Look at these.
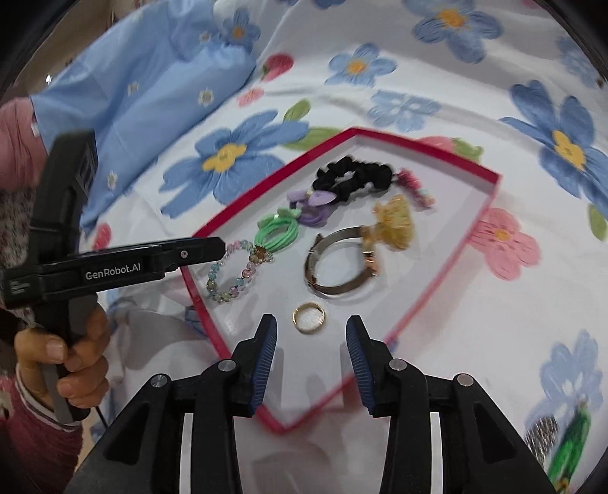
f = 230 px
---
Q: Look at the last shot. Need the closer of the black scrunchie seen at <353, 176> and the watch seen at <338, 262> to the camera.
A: watch
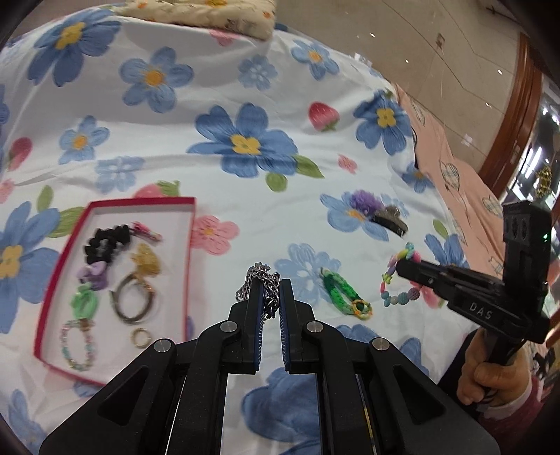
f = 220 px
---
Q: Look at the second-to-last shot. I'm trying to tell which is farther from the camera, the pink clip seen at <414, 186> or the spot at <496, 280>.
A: pink clip seen at <414, 186>
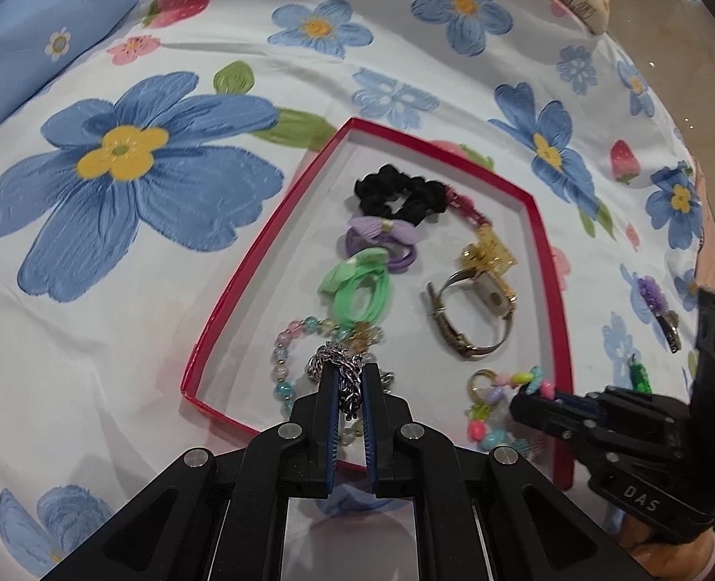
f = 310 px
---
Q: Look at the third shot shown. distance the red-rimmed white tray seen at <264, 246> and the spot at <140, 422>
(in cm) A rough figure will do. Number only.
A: 11
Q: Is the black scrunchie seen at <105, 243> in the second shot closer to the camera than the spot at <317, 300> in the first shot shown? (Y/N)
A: N
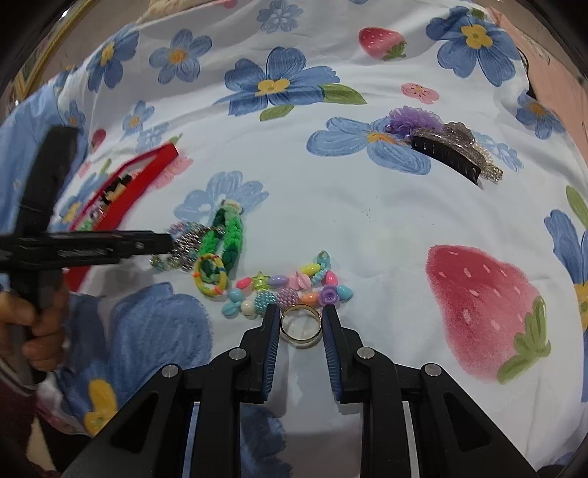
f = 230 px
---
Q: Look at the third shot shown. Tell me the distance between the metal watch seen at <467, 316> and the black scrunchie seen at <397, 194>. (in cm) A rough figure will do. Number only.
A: 11
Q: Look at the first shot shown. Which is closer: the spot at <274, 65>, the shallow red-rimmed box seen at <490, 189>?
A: shallow red-rimmed box seen at <490, 189>
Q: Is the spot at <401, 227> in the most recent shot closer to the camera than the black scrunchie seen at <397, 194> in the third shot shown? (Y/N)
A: Y
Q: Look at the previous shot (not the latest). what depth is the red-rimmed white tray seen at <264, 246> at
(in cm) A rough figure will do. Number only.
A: 17
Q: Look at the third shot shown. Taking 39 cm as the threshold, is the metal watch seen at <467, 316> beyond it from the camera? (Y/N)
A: N
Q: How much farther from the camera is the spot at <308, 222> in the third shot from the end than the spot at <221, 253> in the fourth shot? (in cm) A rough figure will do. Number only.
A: 21
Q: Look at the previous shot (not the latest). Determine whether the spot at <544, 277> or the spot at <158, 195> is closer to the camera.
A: spot at <158, 195>
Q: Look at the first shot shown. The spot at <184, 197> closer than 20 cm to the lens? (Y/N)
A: N
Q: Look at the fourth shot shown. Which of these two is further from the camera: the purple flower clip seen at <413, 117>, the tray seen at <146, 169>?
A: tray
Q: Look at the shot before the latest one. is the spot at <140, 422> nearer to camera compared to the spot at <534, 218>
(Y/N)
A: Y
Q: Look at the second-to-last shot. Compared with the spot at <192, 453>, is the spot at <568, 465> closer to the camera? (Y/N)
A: N
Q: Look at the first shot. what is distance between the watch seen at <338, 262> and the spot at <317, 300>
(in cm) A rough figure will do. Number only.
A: 4
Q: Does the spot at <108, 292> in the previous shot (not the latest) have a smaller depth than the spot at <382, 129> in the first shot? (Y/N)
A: Y
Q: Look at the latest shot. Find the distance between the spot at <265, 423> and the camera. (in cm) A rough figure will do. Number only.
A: 9
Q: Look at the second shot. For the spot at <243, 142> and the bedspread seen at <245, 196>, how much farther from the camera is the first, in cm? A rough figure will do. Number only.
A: 12
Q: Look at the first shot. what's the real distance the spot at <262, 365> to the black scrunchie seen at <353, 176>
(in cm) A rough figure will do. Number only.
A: 20
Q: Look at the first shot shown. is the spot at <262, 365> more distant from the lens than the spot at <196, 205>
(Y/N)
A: N
